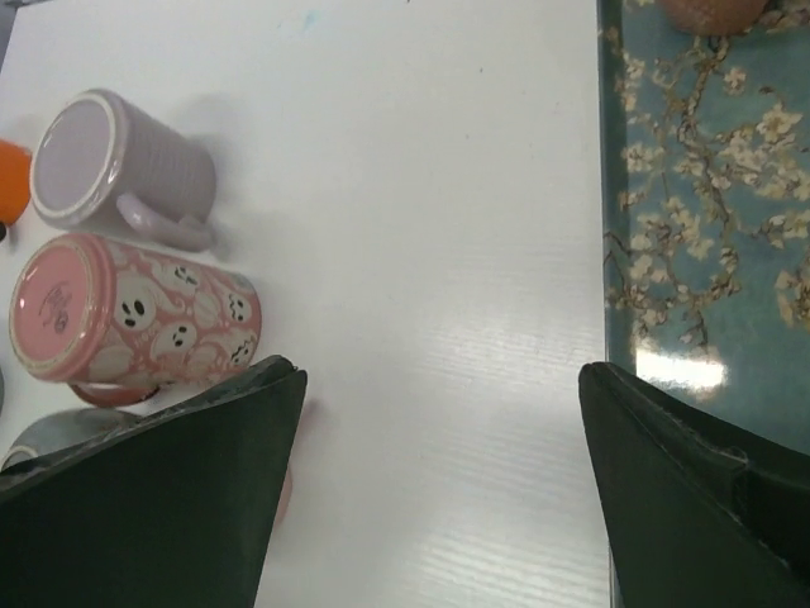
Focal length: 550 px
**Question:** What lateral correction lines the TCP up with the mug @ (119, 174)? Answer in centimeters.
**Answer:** left by 21.4 centimeters

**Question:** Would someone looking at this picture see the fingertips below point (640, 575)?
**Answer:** no

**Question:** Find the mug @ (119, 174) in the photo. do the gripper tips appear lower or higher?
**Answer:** lower

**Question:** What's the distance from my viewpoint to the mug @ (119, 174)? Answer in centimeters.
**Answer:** 35.5 centimeters

